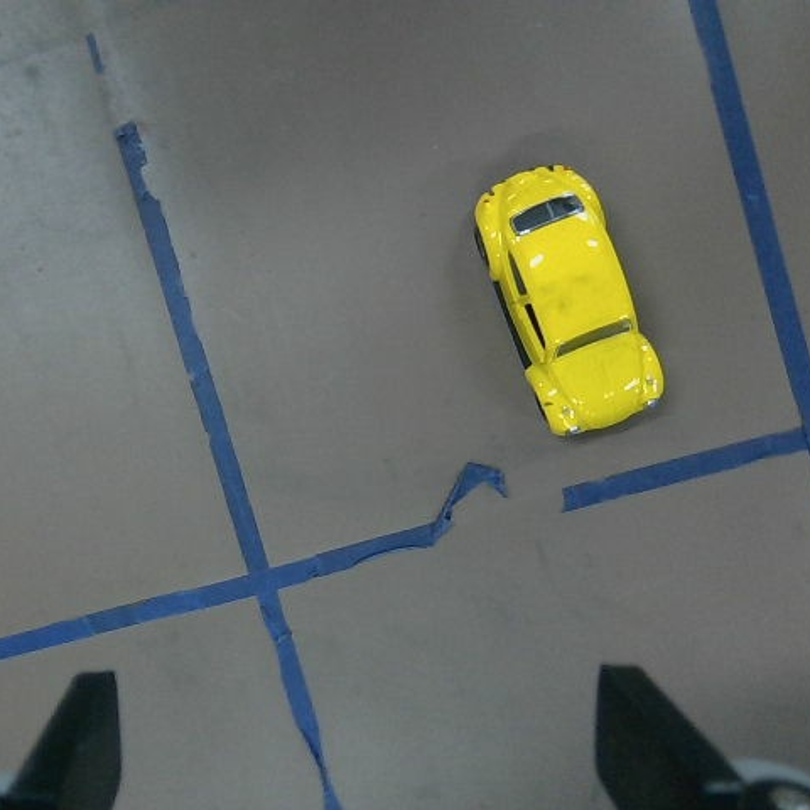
### If the hand keeps moving straight where it points, how far until the fingertips are level with the car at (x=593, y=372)?
14.7 cm

### If I wanted my jaws lined up with the car, how far would I slide sideways?
right by 10.2 cm

### The car: how far above or below the gripper axis, as the wrist camera sees it?
up by 5.8 cm

